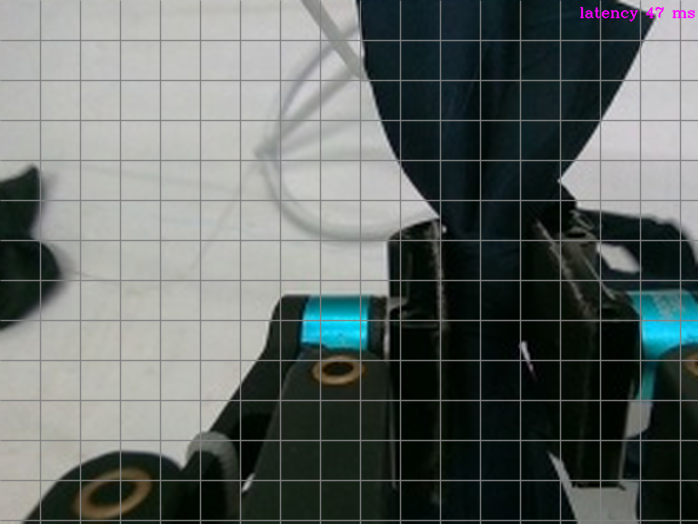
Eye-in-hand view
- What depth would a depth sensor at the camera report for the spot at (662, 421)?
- 6.7 centimetres
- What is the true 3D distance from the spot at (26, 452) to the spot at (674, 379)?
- 27.9 centimetres
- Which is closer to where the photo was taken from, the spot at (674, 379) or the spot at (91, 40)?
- The spot at (674, 379)
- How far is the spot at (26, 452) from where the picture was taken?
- 27.5 centimetres
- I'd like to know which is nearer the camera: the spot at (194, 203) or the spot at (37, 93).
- The spot at (194, 203)
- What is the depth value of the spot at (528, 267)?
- 9.7 centimetres
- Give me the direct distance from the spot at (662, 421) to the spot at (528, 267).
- 3.6 centimetres
